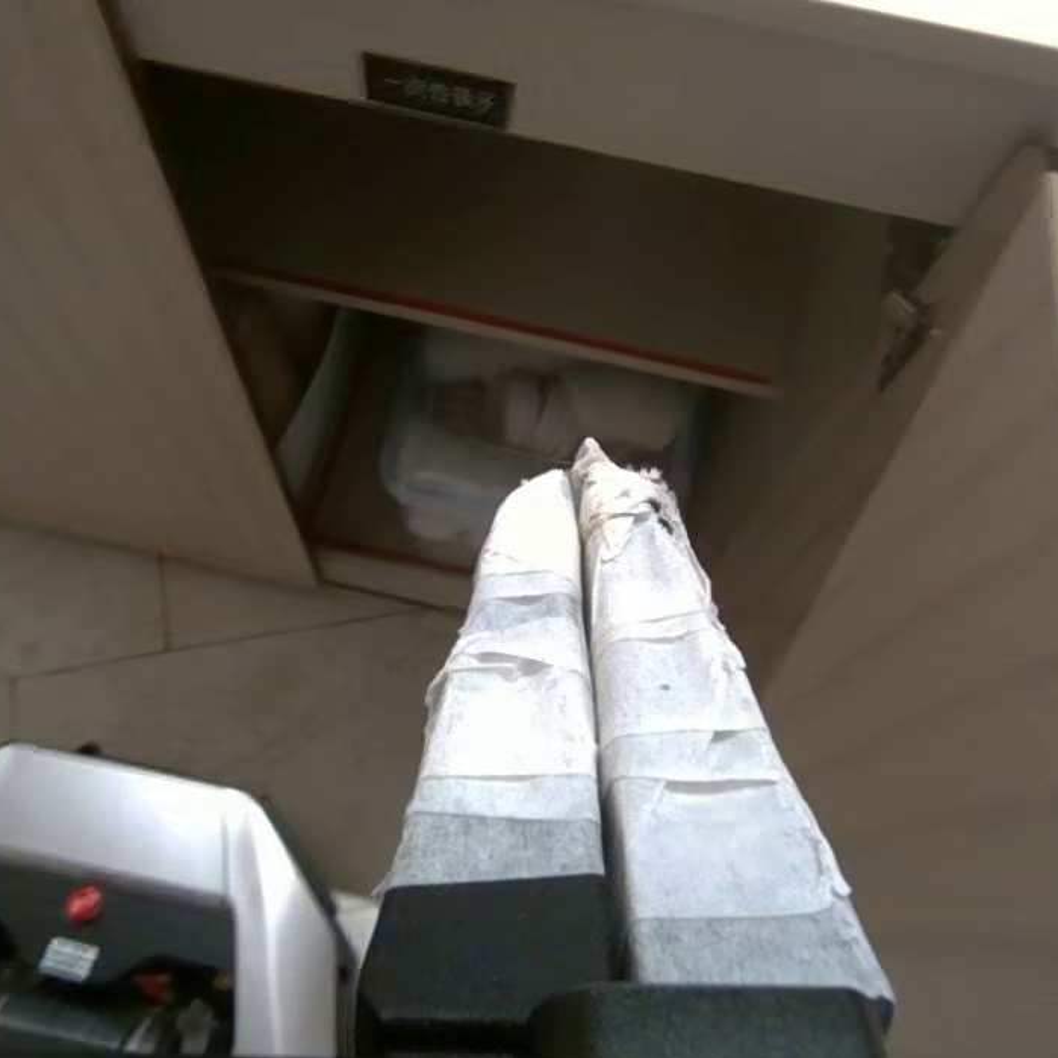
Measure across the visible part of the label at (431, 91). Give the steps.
Actual size ≈ 6.8 cm
Edge pixels: (362, 77), (510, 108)
Apparent size = √((510 - 362)² + (108 - 77)²) = 151 px
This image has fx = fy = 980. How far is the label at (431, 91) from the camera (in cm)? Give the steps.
Depth = focal length · actual size / apparent size = 980 · 6.8 / 151 = 44.1 cm
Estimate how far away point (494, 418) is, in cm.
101.9
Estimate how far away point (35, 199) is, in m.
0.541
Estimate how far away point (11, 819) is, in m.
0.881
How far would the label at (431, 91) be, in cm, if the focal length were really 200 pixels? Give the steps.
Depth = focal length · actual size / apparent size = 200 · 6.8 / 151 = 9.0 cm
